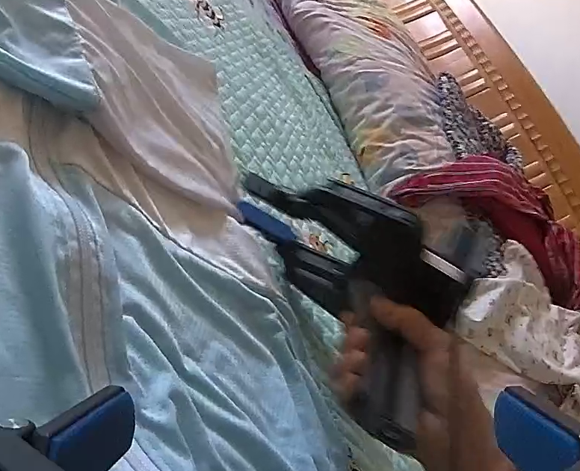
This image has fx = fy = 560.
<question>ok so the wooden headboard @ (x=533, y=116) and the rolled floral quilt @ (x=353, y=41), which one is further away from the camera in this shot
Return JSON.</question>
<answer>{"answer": "wooden headboard"}</answer>
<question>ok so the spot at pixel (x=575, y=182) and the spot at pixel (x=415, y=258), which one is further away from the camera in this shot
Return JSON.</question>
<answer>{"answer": "spot at pixel (x=575, y=182)"}</answer>
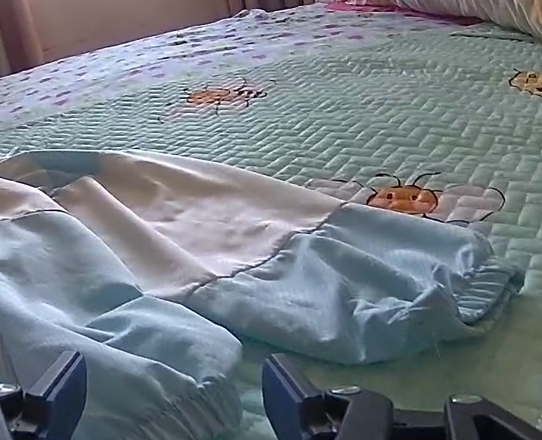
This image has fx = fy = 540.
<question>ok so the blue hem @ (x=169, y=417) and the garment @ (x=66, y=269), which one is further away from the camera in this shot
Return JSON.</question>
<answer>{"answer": "garment"}</answer>
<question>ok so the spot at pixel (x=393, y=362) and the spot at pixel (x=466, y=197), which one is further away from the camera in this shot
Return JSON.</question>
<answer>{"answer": "spot at pixel (x=466, y=197)"}</answer>
